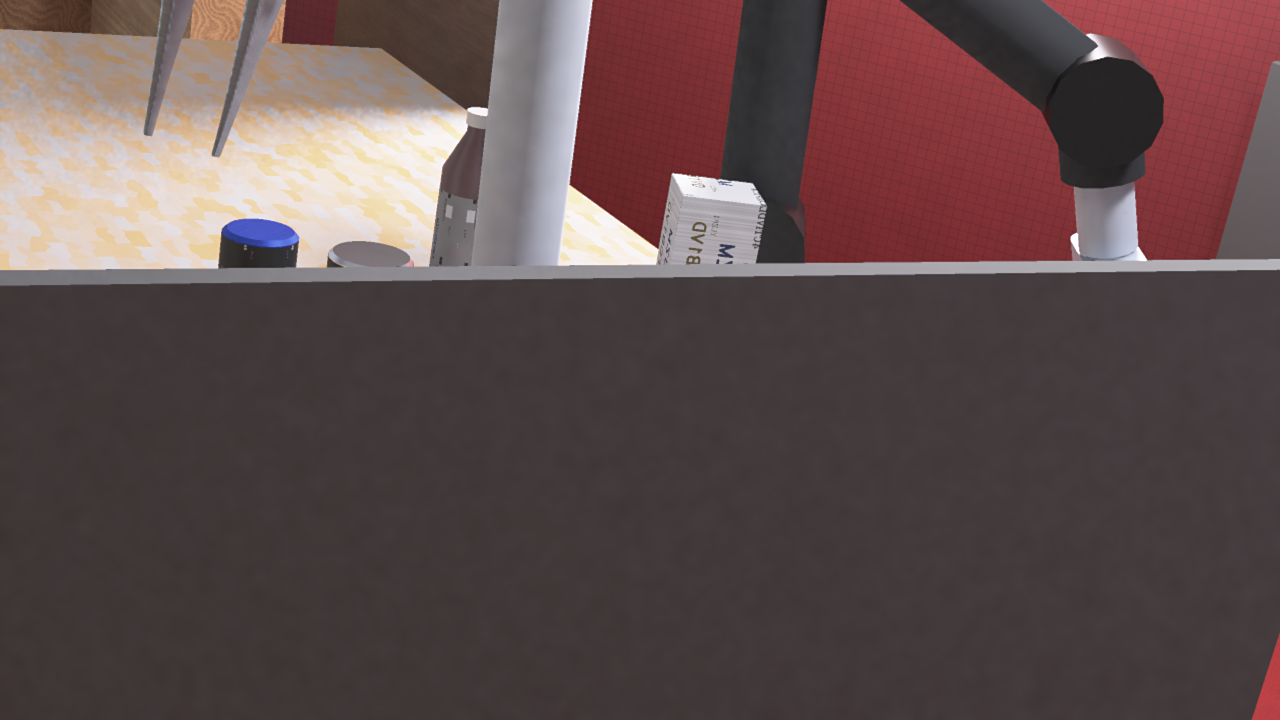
range delta point (1167, 117) minus point (783, 151): 202 cm.
viewer distance to point (533, 130): 147 cm.
viewer distance to point (206, 252): 194 cm.
